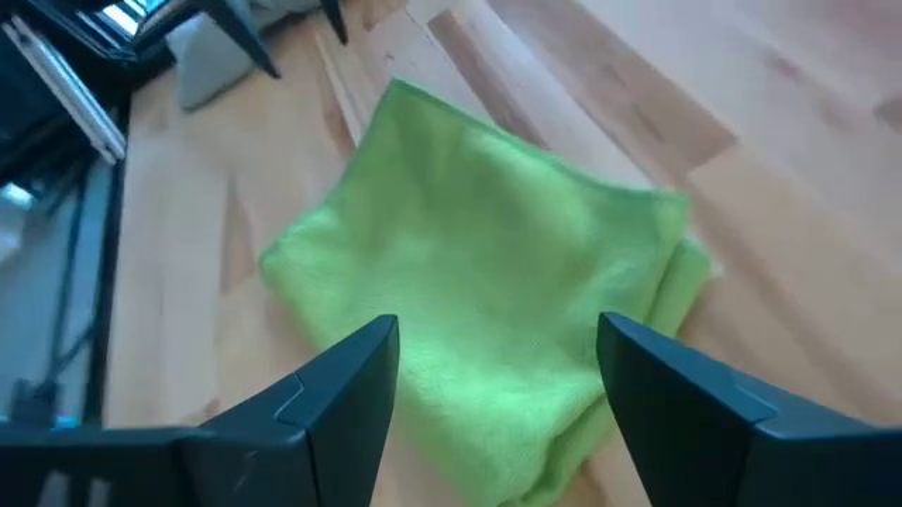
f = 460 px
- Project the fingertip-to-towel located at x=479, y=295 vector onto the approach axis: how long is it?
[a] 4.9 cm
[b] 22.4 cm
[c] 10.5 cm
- c
